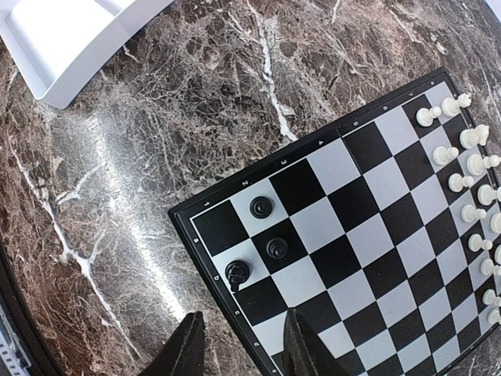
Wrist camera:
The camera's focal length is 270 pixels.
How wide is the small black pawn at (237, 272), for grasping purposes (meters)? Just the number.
0.016
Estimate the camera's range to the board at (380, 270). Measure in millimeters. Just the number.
183
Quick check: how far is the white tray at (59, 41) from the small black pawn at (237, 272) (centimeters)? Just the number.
30.8
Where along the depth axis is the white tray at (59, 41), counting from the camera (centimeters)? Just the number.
22.4
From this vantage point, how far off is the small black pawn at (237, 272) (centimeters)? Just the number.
18.5
